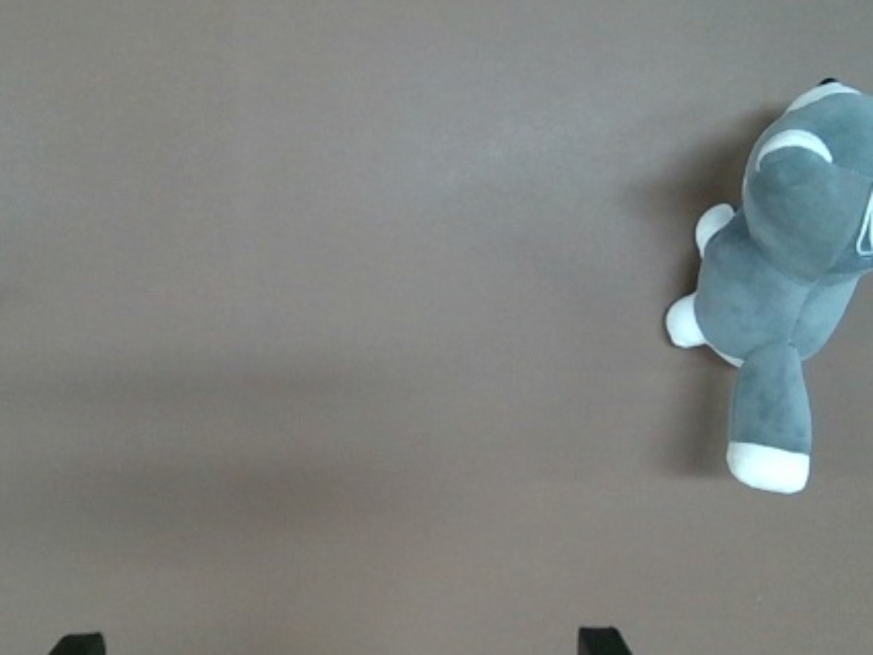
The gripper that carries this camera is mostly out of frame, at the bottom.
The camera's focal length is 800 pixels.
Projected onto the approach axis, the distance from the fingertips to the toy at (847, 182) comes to 313 mm.
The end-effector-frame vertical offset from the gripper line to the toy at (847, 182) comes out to 123 mm up.
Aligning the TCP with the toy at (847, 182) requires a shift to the right.
